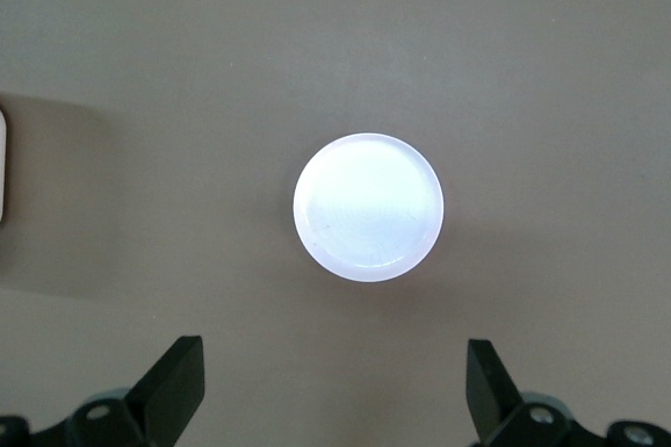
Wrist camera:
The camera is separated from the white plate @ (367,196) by 568 mm.
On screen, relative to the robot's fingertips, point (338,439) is lower.
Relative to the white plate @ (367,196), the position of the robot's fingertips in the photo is lower.
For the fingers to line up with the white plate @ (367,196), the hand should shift 13 mm to the right.
